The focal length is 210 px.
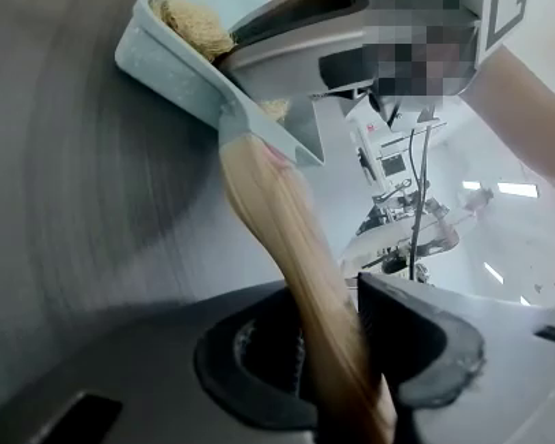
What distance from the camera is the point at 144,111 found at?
0.266ft

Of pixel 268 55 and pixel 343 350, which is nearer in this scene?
pixel 343 350

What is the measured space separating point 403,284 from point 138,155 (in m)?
0.12

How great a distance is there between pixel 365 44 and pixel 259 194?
92 mm

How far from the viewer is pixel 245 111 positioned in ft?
0.26

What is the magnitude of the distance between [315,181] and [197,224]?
178mm

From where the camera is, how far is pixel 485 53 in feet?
0.19

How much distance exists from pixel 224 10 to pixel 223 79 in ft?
0.43

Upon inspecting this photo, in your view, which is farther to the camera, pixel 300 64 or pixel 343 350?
pixel 300 64

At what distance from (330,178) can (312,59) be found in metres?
0.24

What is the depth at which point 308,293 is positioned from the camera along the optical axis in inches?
2.67

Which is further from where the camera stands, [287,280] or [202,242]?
[202,242]

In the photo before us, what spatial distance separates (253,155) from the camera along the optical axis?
76mm

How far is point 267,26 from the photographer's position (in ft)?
0.30

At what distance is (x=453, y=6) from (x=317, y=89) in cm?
10.2

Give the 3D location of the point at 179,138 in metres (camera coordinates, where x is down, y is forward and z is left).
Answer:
(-0.040, 0.099, 0.051)

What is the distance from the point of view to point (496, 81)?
3.67 inches

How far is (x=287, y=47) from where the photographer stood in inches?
3.19

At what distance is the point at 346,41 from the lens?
0.242 ft

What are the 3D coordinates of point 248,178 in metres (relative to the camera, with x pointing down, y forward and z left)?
(-0.015, 0.074, 0.011)

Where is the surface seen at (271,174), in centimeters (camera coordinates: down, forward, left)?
(-1.7, 7.5, 0.3)
